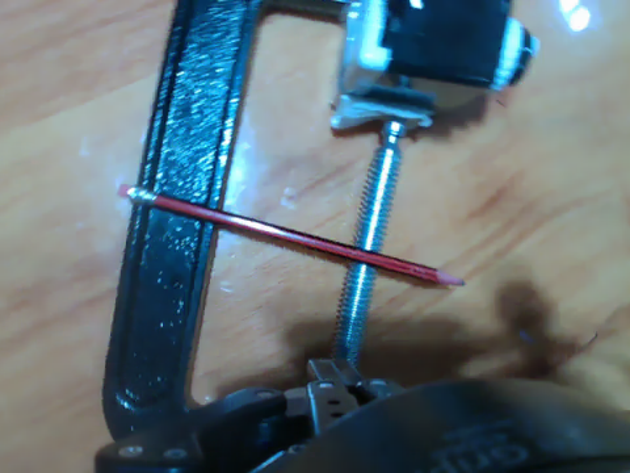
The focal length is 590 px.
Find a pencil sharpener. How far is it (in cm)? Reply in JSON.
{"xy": [435, 51], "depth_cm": 24.2}
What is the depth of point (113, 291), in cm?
32.2
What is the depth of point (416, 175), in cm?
32.3
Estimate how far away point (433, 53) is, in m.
0.24
